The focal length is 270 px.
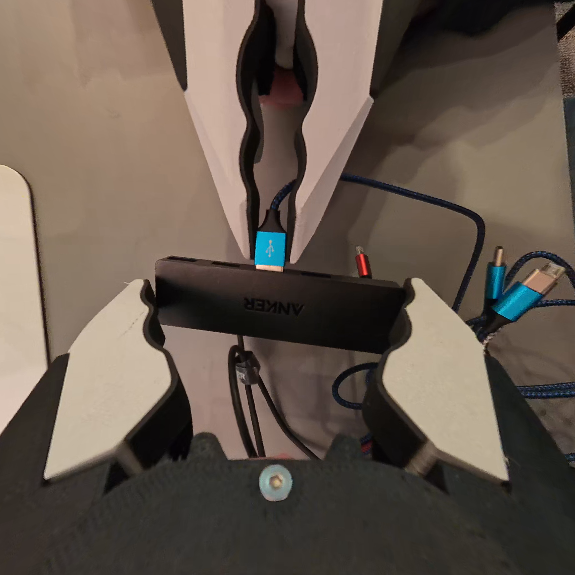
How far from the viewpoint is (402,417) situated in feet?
0.21

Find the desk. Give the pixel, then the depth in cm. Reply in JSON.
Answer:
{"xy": [78, 113], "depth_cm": 21.9}

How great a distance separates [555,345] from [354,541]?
0.787 feet

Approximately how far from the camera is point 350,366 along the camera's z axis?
0.669 feet

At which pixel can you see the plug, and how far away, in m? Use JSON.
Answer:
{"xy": [270, 250], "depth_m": 0.112}

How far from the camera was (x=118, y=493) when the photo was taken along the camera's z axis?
45 mm

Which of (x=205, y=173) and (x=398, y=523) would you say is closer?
(x=398, y=523)

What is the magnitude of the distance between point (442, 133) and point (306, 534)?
252mm

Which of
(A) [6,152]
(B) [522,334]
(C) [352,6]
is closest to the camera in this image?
(C) [352,6]

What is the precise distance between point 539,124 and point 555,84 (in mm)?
31

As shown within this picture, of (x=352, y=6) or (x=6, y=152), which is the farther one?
(x=6, y=152)

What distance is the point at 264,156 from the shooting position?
0.21 m

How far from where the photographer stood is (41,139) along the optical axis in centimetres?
22.0

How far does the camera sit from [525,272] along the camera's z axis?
0.20 metres

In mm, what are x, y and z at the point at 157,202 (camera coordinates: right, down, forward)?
(-105, -68, 214)

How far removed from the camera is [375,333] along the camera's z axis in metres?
0.12

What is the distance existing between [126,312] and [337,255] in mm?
152

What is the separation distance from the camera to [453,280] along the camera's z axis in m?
0.20

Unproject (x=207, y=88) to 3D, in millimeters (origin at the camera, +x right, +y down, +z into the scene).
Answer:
(-28, -69, 95)
